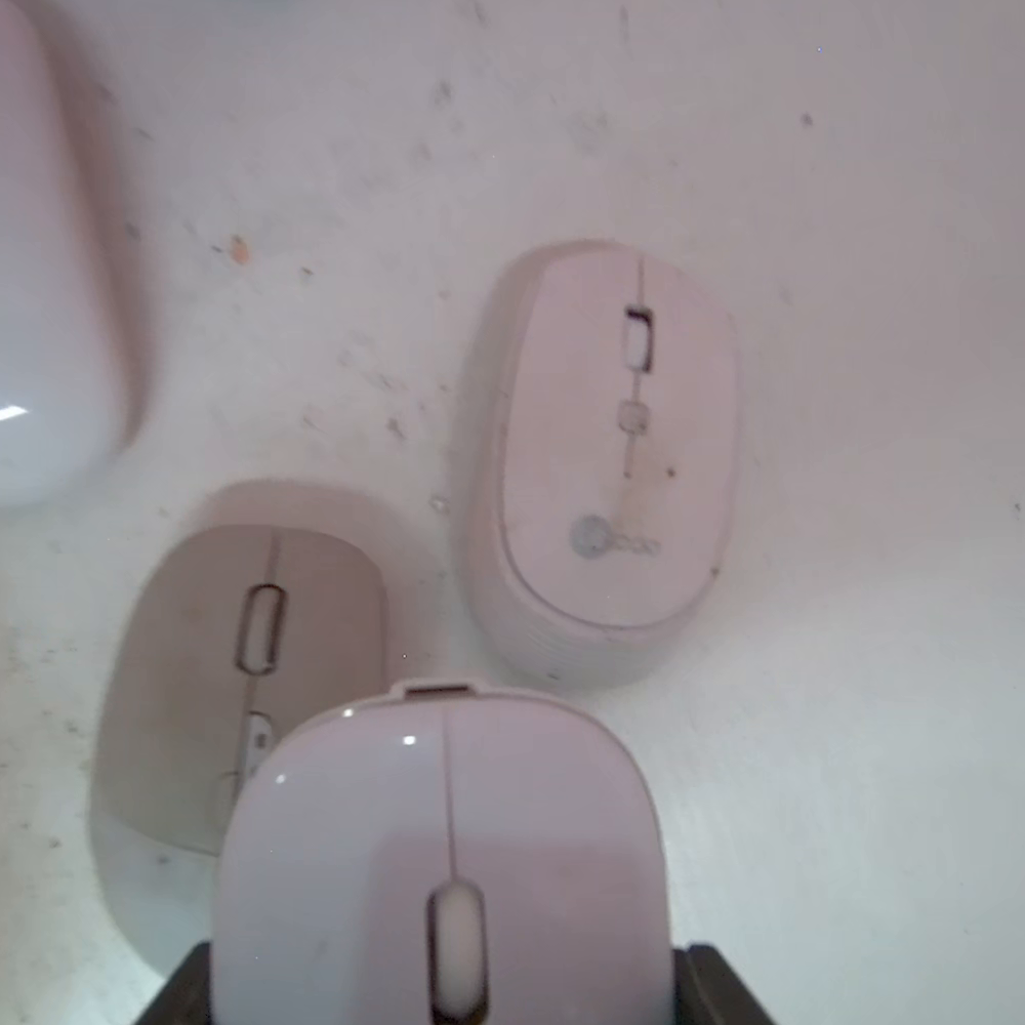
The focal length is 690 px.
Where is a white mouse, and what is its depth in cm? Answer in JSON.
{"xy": [368, 831], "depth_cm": 8.0}
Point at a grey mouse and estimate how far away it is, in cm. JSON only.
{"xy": [240, 618], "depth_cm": 14.9}
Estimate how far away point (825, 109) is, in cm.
18.6
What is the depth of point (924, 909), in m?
0.196
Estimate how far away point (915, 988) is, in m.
0.197
